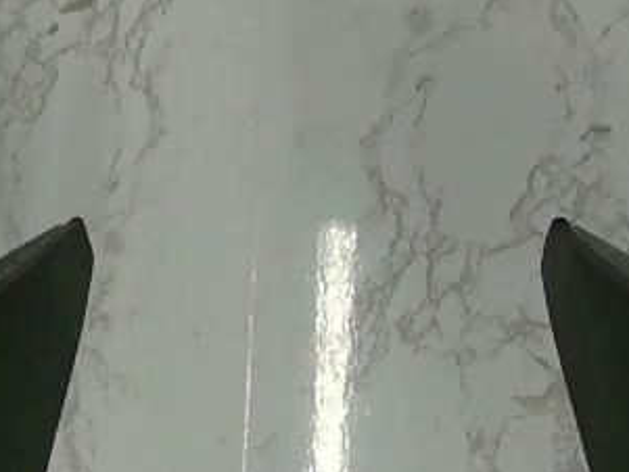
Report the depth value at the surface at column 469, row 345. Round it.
37 centimeters

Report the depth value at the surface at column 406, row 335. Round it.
38 centimeters

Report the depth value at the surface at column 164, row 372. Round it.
42 centimeters

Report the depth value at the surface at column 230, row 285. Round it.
41 centimeters

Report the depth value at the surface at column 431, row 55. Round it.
37 centimeters

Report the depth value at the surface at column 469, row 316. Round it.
37 centimeters

